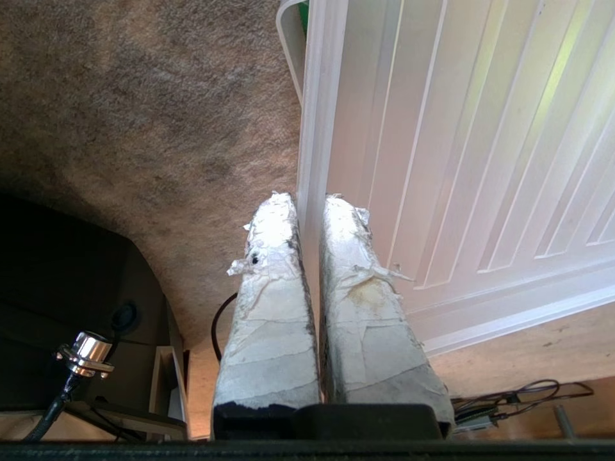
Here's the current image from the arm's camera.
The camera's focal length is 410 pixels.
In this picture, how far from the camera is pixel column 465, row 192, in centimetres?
About 20 centimetres.
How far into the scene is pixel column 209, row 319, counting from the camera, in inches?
Approximately 26 inches.
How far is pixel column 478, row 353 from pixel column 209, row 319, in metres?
Roughly 0.63 metres in a straight line.
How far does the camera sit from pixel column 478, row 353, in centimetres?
That's 96 centimetres.
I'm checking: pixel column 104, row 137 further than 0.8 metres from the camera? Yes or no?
no
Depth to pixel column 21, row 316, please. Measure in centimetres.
Estimated at 30 centimetres.
